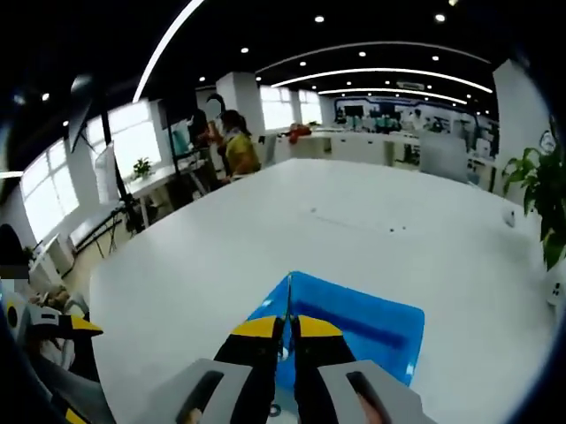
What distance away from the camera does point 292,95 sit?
4983 mm

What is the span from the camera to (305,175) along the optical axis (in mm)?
750

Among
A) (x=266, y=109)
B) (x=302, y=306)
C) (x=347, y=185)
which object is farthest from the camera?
(x=266, y=109)

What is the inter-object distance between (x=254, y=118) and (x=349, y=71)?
271.8 cm

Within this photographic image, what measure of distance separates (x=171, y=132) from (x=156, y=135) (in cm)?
293.7

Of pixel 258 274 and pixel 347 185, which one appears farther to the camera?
pixel 347 185

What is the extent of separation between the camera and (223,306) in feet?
0.819

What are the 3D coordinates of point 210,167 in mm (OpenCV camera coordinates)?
(-1008, -783, 2301)

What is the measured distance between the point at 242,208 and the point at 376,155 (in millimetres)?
2247

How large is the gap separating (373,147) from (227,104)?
3108 millimetres

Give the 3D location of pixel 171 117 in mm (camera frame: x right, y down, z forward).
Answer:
(-1048, -986, 1266)

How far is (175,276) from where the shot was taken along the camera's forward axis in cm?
31.5

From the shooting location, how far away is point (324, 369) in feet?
0.165

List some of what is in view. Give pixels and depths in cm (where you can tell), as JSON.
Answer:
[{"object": "plant", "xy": [531, 195]}, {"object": "container", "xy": [363, 322], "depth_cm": 18.8}, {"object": "tweezers", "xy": [287, 309]}]

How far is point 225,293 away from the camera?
0.271 m

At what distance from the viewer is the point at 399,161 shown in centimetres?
359.6

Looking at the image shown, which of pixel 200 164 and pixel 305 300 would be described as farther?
pixel 200 164

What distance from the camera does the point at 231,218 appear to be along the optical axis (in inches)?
19.51
